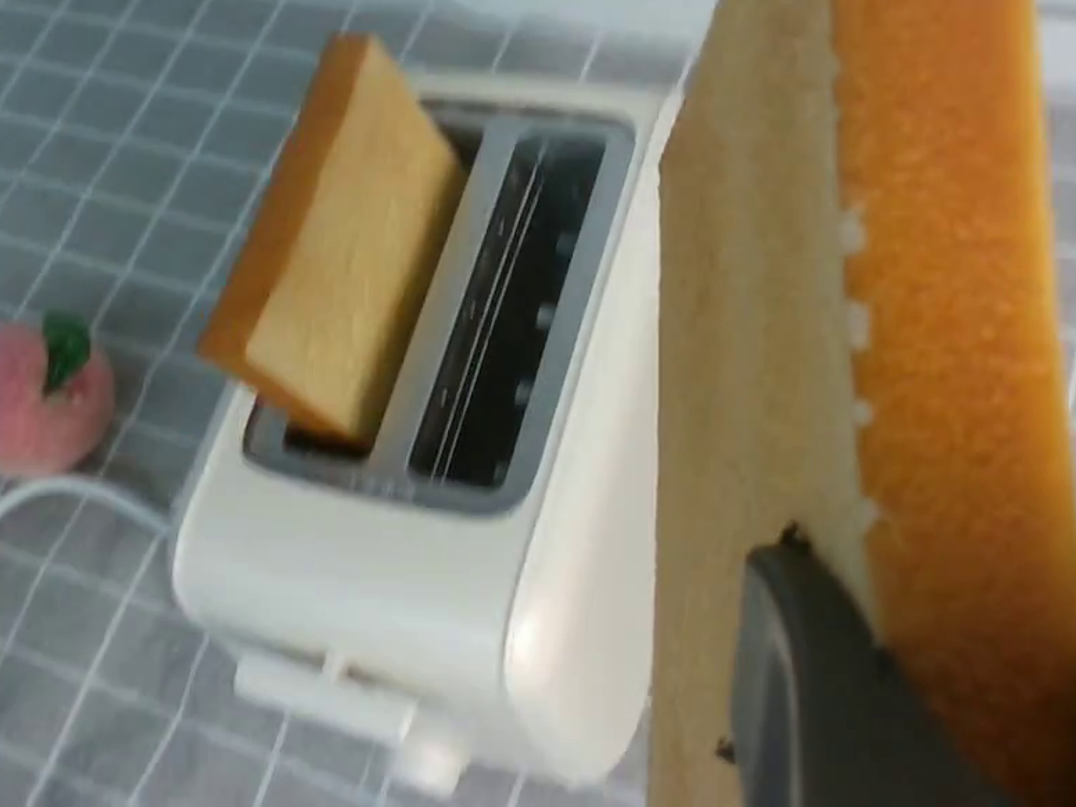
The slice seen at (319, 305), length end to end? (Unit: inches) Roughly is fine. ~4 in
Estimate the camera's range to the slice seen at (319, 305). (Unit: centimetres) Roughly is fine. ~36 cm
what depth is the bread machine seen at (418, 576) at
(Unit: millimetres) ~345 mm
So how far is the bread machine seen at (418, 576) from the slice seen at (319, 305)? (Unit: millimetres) ~80 mm
